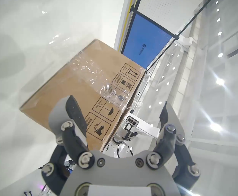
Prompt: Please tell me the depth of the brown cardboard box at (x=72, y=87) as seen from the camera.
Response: 0.184m

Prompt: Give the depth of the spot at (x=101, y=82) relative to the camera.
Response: 0.203m

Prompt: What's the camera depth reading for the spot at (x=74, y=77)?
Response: 0.193m

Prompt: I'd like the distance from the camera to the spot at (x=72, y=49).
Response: 0.192m

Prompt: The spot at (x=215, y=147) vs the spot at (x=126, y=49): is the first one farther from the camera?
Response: yep

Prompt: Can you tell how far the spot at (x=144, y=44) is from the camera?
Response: 2.372m

